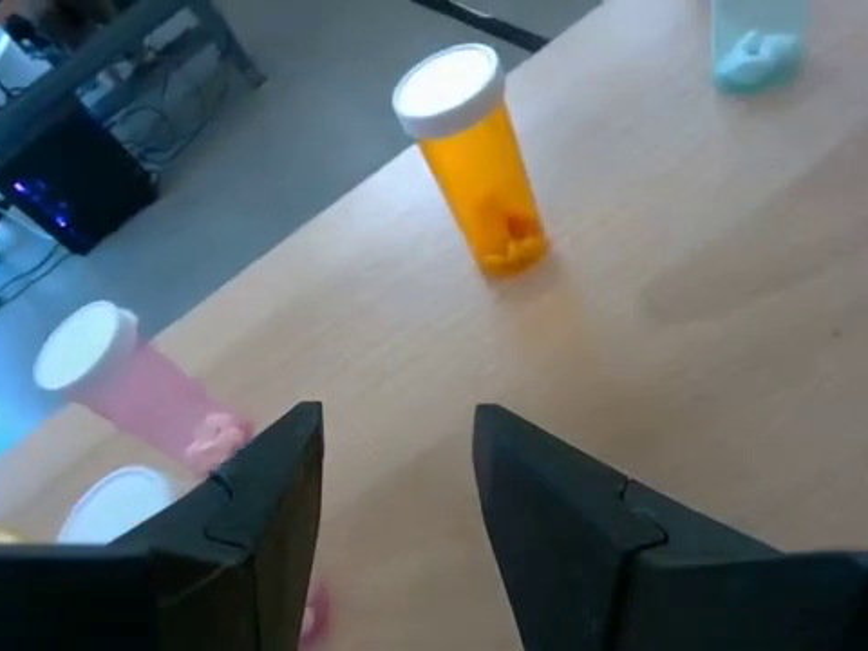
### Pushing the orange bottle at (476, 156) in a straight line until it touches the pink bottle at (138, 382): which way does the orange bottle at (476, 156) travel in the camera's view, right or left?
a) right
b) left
b

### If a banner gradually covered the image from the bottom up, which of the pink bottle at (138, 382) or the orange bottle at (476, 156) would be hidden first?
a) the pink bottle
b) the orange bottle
a

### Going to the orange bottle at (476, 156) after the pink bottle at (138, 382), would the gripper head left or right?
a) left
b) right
b

